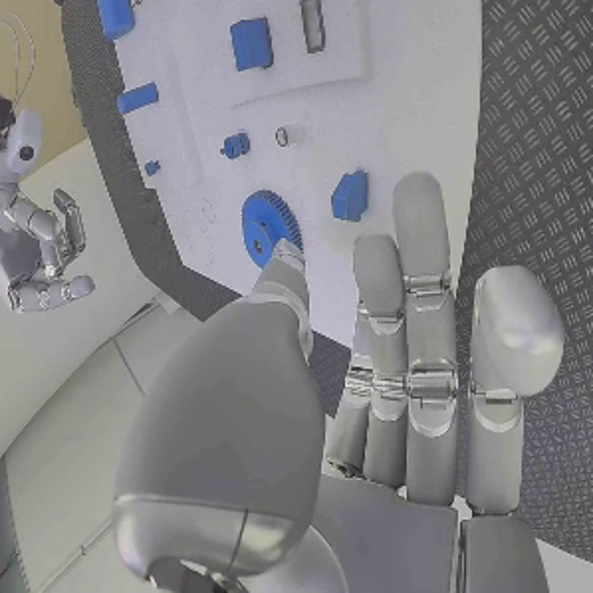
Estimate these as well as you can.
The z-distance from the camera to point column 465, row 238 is 12.1 centimetres.
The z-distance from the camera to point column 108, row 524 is 74.6 centimetres.
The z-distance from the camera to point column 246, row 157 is 19.8 centimetres.
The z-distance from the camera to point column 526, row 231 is 9.6 centimetres.
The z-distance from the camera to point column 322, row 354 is 25.5 centimetres.
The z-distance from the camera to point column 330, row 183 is 15.9 centimetres.
